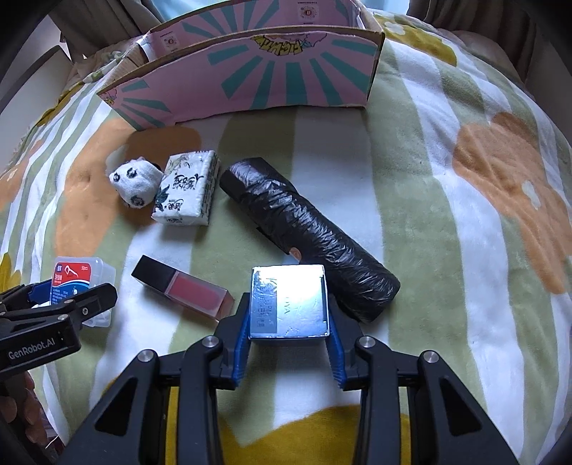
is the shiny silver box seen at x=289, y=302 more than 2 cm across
Yes.
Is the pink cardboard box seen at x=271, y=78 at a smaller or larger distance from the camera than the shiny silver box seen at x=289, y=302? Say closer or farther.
farther
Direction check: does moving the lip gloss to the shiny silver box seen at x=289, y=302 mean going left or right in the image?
right
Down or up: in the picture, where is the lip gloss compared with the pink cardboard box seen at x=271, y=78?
down
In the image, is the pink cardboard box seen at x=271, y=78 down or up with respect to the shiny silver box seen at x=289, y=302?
up
